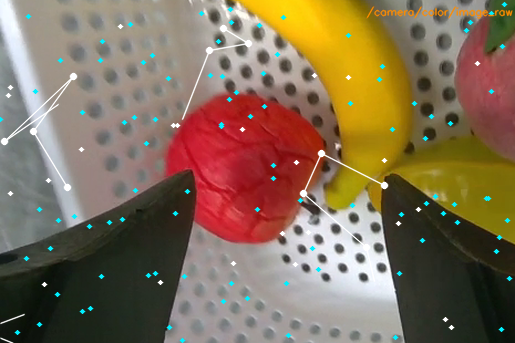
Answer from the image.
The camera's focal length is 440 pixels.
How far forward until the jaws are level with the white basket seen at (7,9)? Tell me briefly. 1.8 inches.
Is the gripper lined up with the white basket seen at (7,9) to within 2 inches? no
